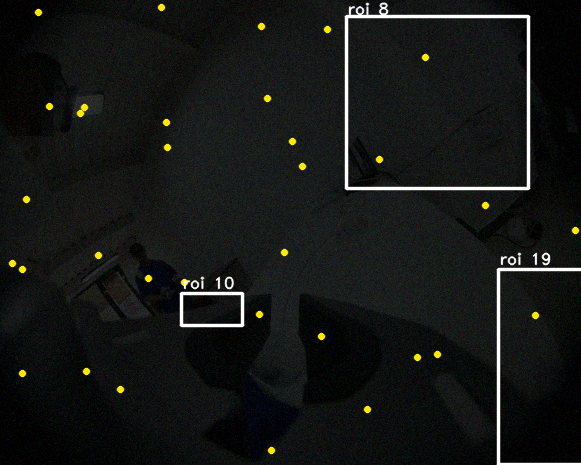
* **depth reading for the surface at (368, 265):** 23.6 centimetres
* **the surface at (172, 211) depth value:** 150.9 centimetres
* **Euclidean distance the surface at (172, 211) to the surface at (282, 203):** 157.1 centimetres
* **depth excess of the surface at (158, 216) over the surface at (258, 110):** 93.8 centimetres
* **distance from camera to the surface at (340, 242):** 37.1 centimetres
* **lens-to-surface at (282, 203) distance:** 104.4 centimetres
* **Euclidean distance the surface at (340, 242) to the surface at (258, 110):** 100.3 centimetres
